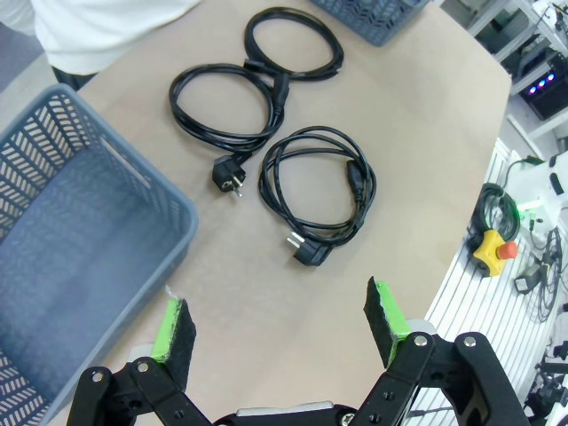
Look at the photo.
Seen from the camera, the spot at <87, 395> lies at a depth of 3.0 inches.
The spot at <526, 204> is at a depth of 26.3 inches.
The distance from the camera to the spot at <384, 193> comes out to 17.9 inches.
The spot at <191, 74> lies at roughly 16.4 inches from the camera.
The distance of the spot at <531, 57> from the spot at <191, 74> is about 90.0 inches.
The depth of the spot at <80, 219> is 13.3 inches.
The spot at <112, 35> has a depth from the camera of 15.2 inches.
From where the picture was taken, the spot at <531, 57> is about 59.7 inches away.
